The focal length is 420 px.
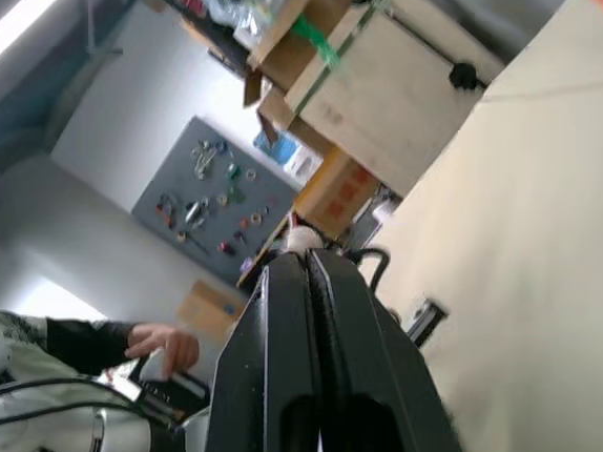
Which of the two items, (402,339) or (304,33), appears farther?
(304,33)

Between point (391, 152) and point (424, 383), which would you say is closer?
point (424, 383)

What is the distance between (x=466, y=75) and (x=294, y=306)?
3.059 ft

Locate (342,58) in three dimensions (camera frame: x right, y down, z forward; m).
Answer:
(0.090, -0.366, 0.915)

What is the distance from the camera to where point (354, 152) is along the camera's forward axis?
3.211 feet

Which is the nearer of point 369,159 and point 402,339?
point 402,339

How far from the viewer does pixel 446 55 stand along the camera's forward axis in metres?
0.890

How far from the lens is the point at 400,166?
97.4 centimetres

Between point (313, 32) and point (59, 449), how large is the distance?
893mm

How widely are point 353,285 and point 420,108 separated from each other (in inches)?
36.52

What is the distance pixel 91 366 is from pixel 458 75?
974 millimetres

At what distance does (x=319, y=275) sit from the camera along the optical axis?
8.1 cm

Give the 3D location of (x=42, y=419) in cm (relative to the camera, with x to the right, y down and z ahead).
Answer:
(-19.3, 14.5, 29.7)

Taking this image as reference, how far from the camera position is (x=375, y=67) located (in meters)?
0.911

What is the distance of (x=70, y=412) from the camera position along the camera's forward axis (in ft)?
1.042

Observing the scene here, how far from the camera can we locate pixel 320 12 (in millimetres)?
914

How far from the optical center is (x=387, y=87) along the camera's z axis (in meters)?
0.921

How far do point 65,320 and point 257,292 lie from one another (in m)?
0.943

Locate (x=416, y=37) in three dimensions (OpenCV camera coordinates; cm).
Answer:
(24.2, -39.8, 88.7)

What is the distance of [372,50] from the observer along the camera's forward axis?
0.903m

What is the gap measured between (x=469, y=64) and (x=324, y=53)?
1.003 ft
